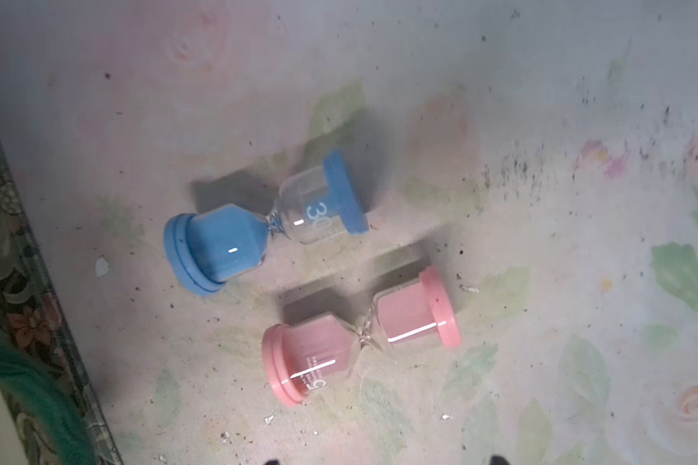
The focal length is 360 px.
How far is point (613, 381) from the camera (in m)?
0.23
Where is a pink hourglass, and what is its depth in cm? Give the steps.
Pixel: (312, 352)
Endpoints: (266, 370), (451, 303)
Apparent span = √((451 − 266)² + (370 − 303)²) = 197 px
Actual span ≈ 10.4 cm
Depth = focal length × actual span ÷ apparent span = 360 × 10.4 ÷ 197 = 19.0 cm
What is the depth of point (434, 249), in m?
0.22
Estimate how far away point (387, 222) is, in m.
0.22
